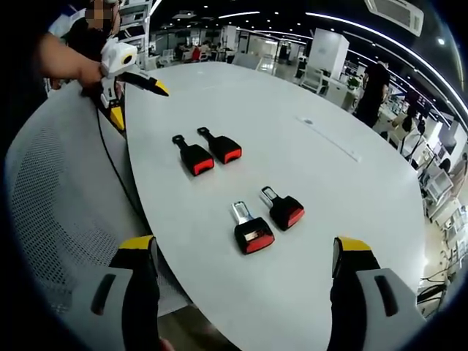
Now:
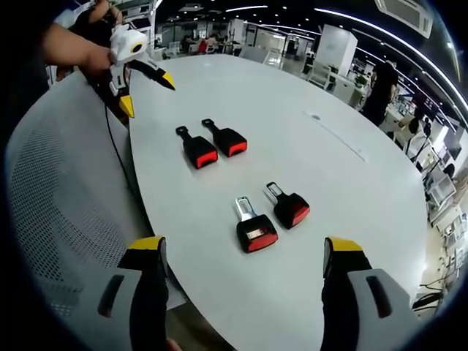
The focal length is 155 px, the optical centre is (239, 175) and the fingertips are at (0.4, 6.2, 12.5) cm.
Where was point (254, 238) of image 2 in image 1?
[252, 239]
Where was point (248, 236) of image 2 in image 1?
[245, 238]
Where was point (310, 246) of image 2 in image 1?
[307, 246]
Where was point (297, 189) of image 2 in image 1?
[291, 192]
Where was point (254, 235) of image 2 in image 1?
[251, 237]
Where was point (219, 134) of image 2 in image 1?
[214, 141]
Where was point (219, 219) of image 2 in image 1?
[216, 223]
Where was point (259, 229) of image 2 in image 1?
[256, 231]
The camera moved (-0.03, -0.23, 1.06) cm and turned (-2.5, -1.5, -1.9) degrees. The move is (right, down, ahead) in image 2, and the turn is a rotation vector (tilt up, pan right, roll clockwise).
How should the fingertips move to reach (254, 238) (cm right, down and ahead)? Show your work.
Same point in image 1: (252, 239)
Lens distortion: small
With the camera's turn undone = (252, 239) rotated by (2.5, 1.5, 1.9) degrees = (254, 232)
Shift in y = 232 - 238 = -6 px, too small to triangulate
Estimated depth ≈ 20.0 cm
Right of the camera ≈ 2.1 cm
Down from the camera ≈ 8.6 cm
Offset = (right, down, depth) - fingertips = (2.1, 8.6, 20.0) - (0.4, 6.2, 12.5) = (1.7, 2.4, 7.5) cm
Between the fingers? no
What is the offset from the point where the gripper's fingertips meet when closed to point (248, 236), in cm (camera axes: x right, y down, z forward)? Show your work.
Same point in image 1: (245, 238)
Lens distortion: small
With the camera's turn undone = (245, 238) rotated by (2.5, 1.5, 1.9) degrees = (247, 231)
Shift in y = 231 - 236 = -5 px, too small to triangulate
Estimated depth ≈ 20.0 cm
Right of the camera ≈ 1.2 cm
Down from the camera ≈ 8.4 cm
Offset = (right, down, depth) - fingertips = (1.2, 8.4, 20.0) - (0.4, 6.2, 12.5) = (0.8, 2.2, 7.5) cm
Between the fingers? no
